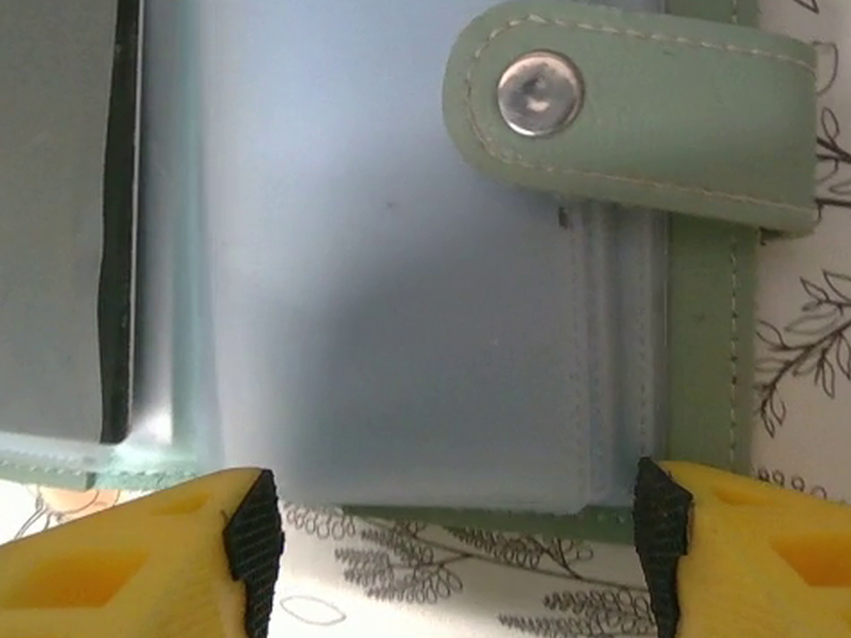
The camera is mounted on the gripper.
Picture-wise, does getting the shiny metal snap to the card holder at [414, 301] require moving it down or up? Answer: down
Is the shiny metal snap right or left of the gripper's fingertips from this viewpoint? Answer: right
